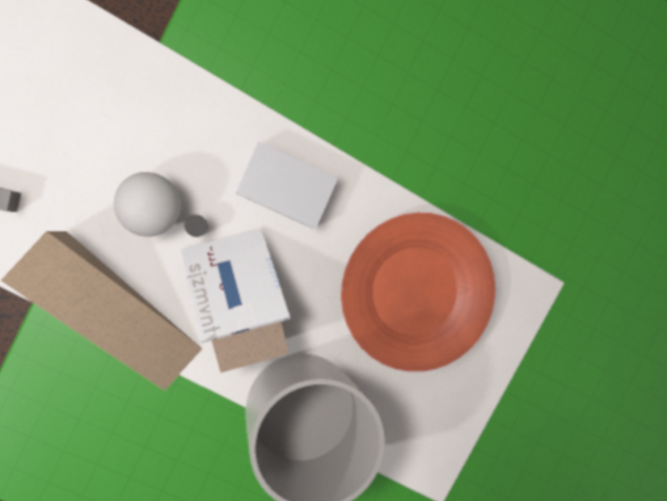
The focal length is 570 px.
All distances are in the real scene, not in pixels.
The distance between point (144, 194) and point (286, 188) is 0.12m.
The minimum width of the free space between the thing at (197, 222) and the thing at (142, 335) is 0.07m.
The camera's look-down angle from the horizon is 78°.
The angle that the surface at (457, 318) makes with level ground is 27°.
